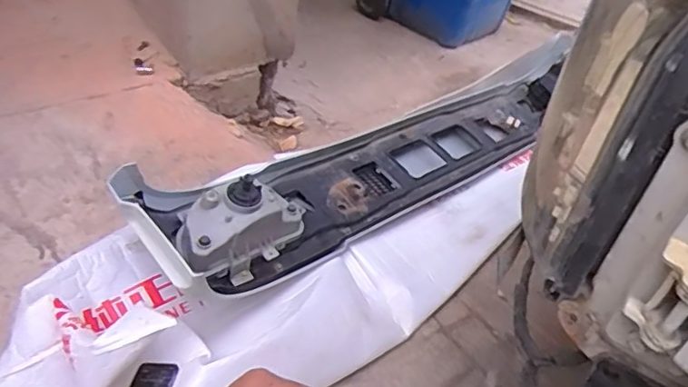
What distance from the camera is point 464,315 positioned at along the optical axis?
131.9cm

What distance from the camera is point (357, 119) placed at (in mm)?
1920

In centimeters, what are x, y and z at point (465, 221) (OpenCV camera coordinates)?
(32.0, 7.3, 152.5)

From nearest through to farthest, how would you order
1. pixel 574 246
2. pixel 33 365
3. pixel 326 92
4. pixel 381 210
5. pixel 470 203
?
pixel 574 246 → pixel 33 365 → pixel 381 210 → pixel 470 203 → pixel 326 92

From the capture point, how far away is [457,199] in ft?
5.228

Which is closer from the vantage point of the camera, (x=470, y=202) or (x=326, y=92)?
(x=470, y=202)

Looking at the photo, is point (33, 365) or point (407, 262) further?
point (407, 262)

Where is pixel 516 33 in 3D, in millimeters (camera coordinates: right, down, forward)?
(760, -704, 2541)

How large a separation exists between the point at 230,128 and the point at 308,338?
72.4 centimetres

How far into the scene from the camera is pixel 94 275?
3.648ft

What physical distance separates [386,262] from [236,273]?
38.0 cm

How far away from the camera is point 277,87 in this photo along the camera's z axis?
2.045 metres

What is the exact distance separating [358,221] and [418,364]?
14.13 inches

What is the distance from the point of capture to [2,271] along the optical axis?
113.0cm

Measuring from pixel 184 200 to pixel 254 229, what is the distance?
195mm

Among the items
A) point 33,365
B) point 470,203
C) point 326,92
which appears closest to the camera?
point 33,365

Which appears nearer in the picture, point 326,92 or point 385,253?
point 385,253

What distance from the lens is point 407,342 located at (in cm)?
122.0

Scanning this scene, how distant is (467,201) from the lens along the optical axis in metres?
1.596

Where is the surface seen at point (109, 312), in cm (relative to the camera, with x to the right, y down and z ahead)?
(-44.5, 22.5, 109.7)

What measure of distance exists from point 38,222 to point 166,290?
1.058 feet

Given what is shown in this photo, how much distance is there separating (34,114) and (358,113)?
967 millimetres

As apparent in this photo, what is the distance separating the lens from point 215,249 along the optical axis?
1.042 m
